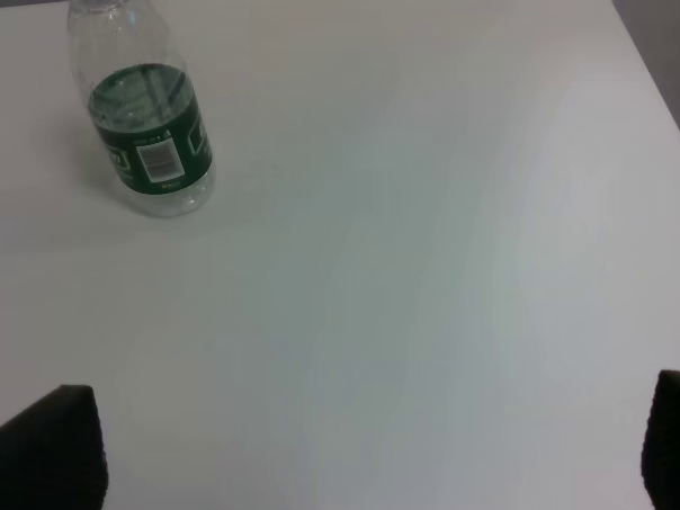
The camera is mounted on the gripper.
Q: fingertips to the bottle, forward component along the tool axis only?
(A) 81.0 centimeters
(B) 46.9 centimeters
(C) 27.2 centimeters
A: (C) 27.2 centimeters
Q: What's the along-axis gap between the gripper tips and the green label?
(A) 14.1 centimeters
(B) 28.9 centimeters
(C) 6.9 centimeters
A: (B) 28.9 centimeters
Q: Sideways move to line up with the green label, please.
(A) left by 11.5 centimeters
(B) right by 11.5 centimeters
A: (A) left by 11.5 centimeters
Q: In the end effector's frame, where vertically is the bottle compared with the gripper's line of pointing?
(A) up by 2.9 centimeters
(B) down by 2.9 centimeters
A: (A) up by 2.9 centimeters
